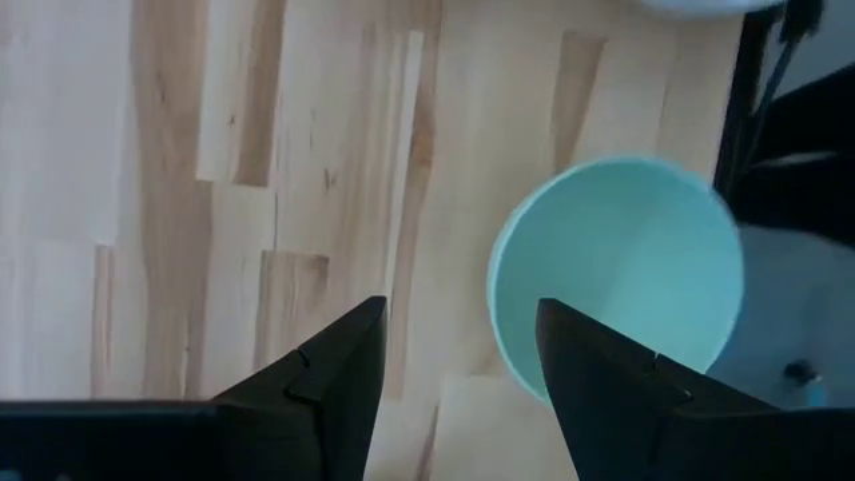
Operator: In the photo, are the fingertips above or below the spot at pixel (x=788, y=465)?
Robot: above
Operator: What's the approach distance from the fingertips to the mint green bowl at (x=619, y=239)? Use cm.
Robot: 18.9 centimetres
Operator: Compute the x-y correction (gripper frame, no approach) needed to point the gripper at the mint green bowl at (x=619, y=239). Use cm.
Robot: right by 12.1 centimetres, down by 4.5 centimetres
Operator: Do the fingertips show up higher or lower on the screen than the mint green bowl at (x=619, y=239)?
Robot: lower
